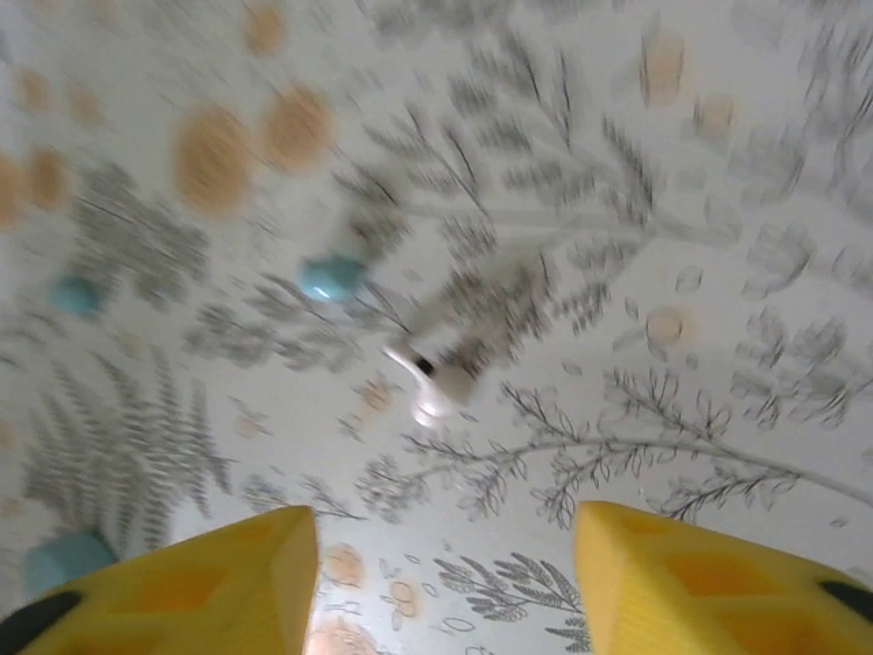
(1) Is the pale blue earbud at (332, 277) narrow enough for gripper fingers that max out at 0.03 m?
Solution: Yes.
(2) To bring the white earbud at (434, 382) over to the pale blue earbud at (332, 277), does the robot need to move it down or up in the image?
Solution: up
